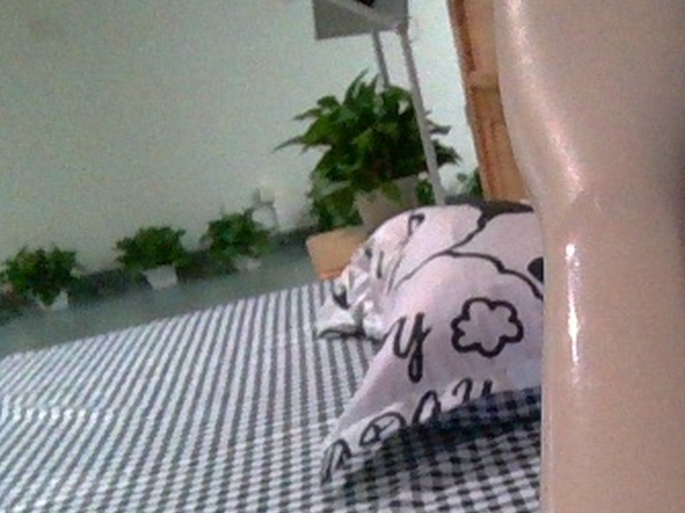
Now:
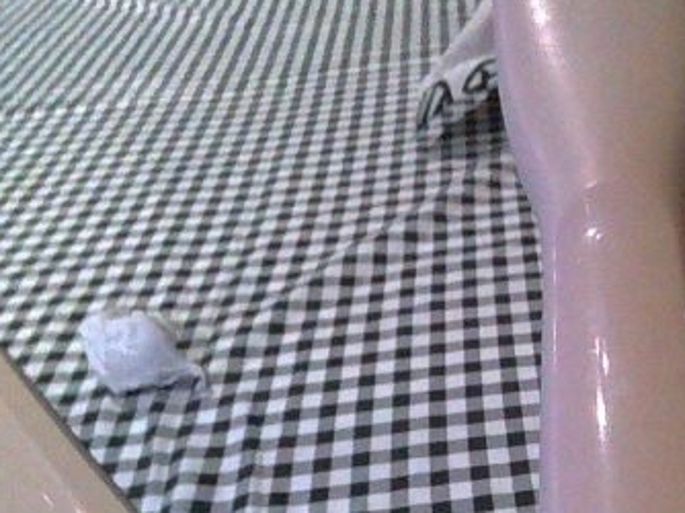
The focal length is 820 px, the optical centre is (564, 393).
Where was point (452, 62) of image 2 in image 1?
[347, 423]
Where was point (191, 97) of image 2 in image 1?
[108, 486]
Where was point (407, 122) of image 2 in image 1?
[312, 478]
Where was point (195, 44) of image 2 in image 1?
[110, 439]
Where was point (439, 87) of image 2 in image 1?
[339, 444]
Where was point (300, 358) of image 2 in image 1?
out of view
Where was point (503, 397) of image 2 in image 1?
out of view
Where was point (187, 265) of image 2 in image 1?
out of view
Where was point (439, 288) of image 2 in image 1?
out of view
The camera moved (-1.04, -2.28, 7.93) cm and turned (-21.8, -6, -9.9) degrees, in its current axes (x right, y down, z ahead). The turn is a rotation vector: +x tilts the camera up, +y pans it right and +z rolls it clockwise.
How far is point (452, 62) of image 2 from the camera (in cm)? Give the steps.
Match in image 1: (347, 423)
Lens distortion: small
Corrected for the turn = (347, 423) rotated by (21.8, 6, 9.9) degrees = (452, 70)
Parallax in y = 70 - 62 = 8 px, too small to triangulate
Depth ≈ 66.1 cm
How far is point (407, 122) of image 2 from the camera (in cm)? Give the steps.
Match in image 1: (312, 478)
Lens distortion: small
Corrected for the turn = (312, 478) rotated by (21.8, 6, 9.9) degrees = (412, 124)
Parallax in x = 412 - 407 = 5 px, too small to triangulate
Depth ≈ 74.3 cm
